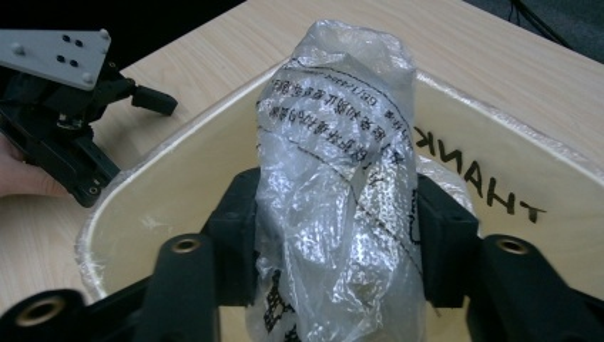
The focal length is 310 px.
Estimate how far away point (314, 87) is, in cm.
8.7
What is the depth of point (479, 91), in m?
0.33
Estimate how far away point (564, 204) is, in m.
0.13
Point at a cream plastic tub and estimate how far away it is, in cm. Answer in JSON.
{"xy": [536, 185], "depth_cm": 13.4}
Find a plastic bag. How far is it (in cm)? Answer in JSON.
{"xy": [341, 292], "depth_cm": 7.0}
